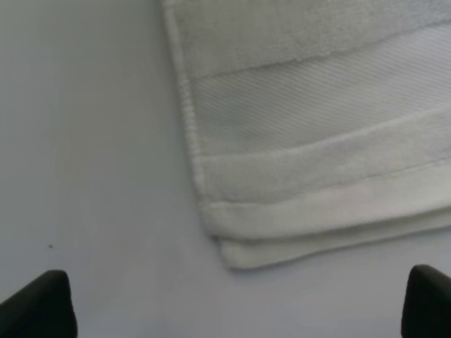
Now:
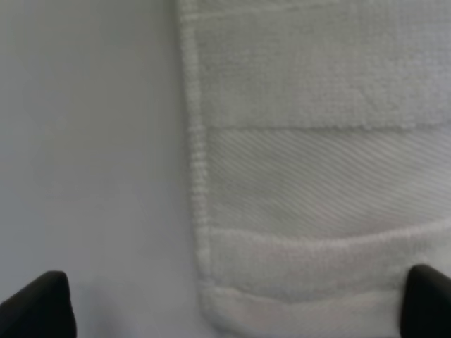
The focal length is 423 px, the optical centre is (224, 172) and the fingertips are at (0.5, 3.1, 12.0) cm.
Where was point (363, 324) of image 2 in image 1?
[323, 218]
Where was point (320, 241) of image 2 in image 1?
[280, 151]
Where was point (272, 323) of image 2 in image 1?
[256, 224]
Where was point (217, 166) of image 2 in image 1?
[201, 107]
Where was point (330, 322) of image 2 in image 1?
[298, 218]
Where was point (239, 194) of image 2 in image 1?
[219, 126]
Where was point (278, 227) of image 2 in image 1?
[249, 145]
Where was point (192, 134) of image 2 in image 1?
[180, 87]
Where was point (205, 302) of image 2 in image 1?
[205, 217]
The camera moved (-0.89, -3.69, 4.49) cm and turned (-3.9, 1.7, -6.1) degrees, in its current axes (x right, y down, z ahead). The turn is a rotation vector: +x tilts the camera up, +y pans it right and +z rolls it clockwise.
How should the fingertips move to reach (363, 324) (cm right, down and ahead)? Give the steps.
Same point in image 1: (323, 218)
Lens distortion: small
With the camera's turn undone = (323, 218) rotated by (3.9, -1.7, 6.1) degrees = (305, 198)
Parallax in y = 198 − 324 = -126 px
Pixels from centre = 198 − 172 = 26 px
Depth = (focal length × move down − pixels from centre × move ahead) ÷ parallax = (423 × (-3.69) − 26 × 4.49) ÷ (-126) = (-1560.87 − 116.74) ÷ (-126) = -1677.61 ÷ (-126) = 13.3 cm
Right of the camera = (x − centre x) × depth ÷ focal length = (363 − 224) × 13.3 ÷ 423 = 4.4 cm
Down from the camera = (y − centre y) × depth ÷ focal length = (324 − 172) × 13.3 ÷ 423 = 4.8 cm
Offset = (right, down, depth) − fingertips = (4.4, 4.8, 13.3) − (0.5, 3.1, 12.0) = (3.9, 1.7, 1.3) cm
Between the fingers? no
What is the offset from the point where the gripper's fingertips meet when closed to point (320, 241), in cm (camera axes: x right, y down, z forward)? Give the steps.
Same point in image 1: (280, 151)
Lens distortion: small
With the camera's turn undone = (280, 151) rotated by (3.9, -1.7, 6.1) degrees = (271, 128)
Parallax in y = 128 − 241 = -113 px
Pixels from centre = 128 − 172 = -44 px
Depth = (focal length × move down − pixels from centre × move ahead) ÷ parallax = (423 × (-3.69) − (-44) × 4.49) ÷ (-113) = (-1560.87 − (-197.56)) ÷ (-113) = -1363.31 ÷ (-113) = 12.1 cm
Right of the camera = (x − centre x) × depth ÷ focal length = (320 − 224) × 12.1 ÷ 423 = 2.7 cm
Down from the camera = (y − centre y) × depth ÷ focal length = (241 − 172) × 12.1 ÷ 423 = 2.0 cm
Offset = (right, down, depth) − fingertips = (2.7, 2.0, 12.1) − (0.5, 3.1, 12.0) = (2.2, -1.1, 0.1) cm
Between the fingers? maybe
